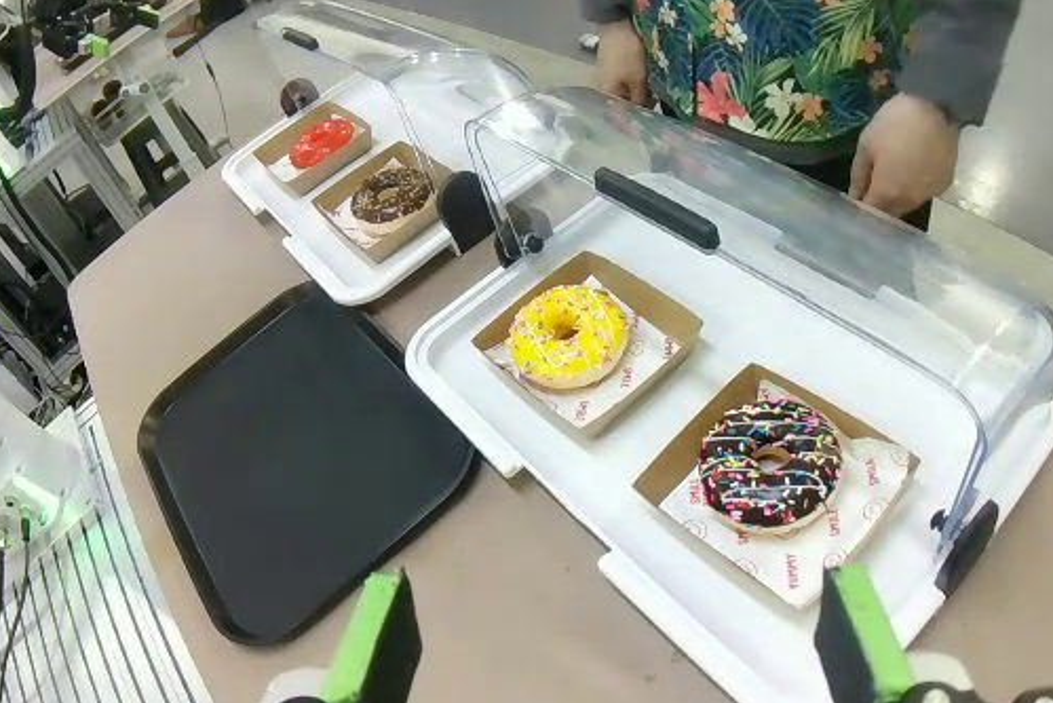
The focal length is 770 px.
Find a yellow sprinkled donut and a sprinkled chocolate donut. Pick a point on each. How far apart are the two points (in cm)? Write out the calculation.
Yellow sprinkled donut: at (570, 336), depth ≈ 58.0 cm
Sprinkled chocolate donut: at (771, 452), depth ≈ 47.0 cm
Offset across the image ≈ 14.7 cm
Depth offset = 58.0 − 47.0 = 11.0 cm
Total distance = √(offset across the image² + depth offset²) = √(14.7² + 11.0²) = 18.4 cm
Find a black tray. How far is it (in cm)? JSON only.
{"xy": [298, 457], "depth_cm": 62.5}
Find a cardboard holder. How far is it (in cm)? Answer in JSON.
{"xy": [640, 294], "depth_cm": 58.3}
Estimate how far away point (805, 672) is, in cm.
39.2
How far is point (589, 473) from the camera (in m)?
0.52
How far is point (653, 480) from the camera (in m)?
0.49
